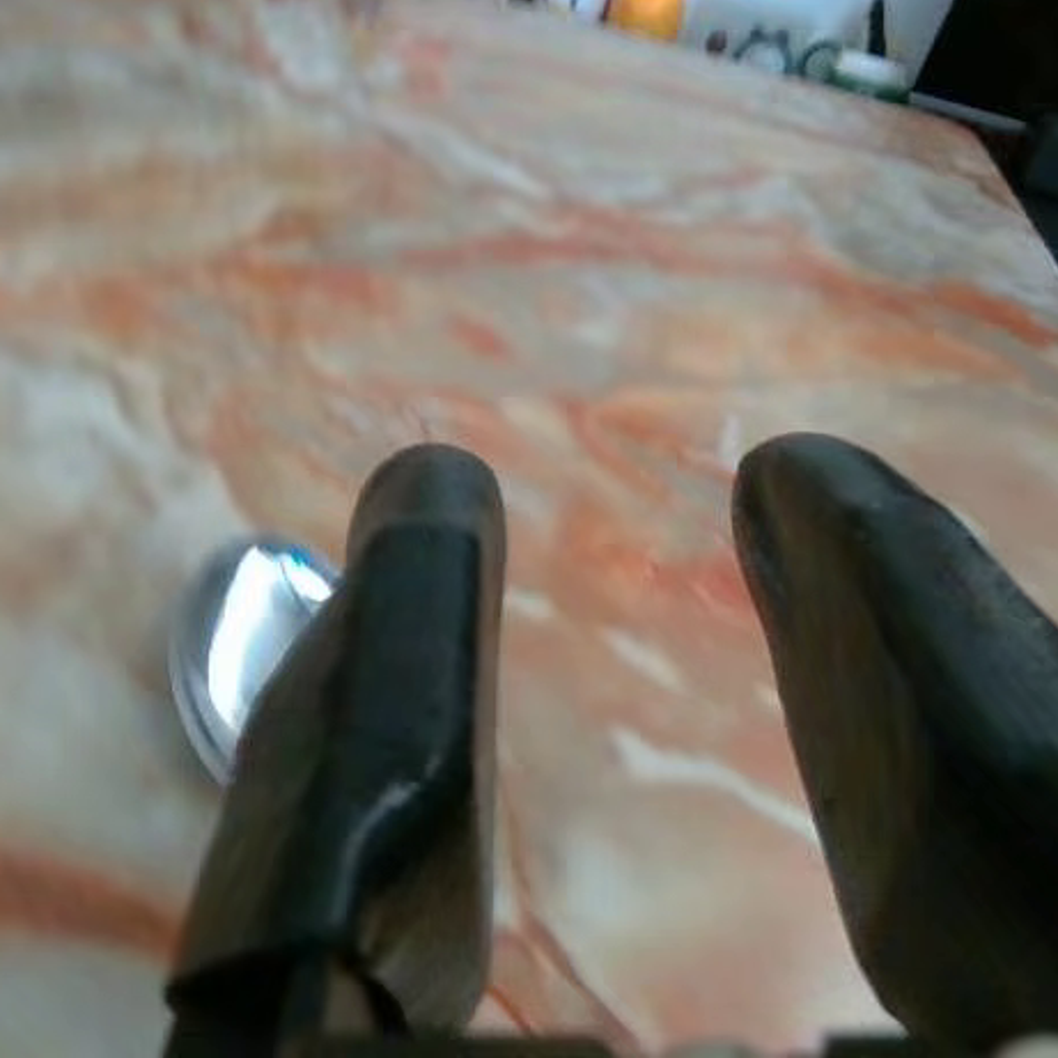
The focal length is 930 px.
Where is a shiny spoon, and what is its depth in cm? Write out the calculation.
Pixel: (237, 641)
Opposite edges: (184, 726), (287, 542)
Size in the image = √((287 - 184)² + (726 - 542)²) = 211 px
Actual size ≈ 4.3 cm
Depth = focal length · actual size / size in the image = 930 · 4.3 / 211 = 19.0 cm
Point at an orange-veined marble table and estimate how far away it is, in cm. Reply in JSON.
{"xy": [721, 301], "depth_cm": 37.8}
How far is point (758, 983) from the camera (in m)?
0.165
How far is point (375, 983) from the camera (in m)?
0.066
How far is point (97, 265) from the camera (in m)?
0.307
